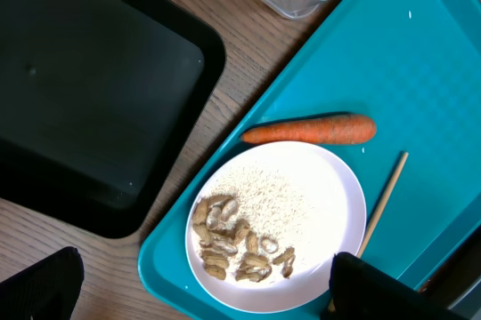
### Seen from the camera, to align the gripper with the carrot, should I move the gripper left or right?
right

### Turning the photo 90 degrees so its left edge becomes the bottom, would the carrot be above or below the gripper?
above

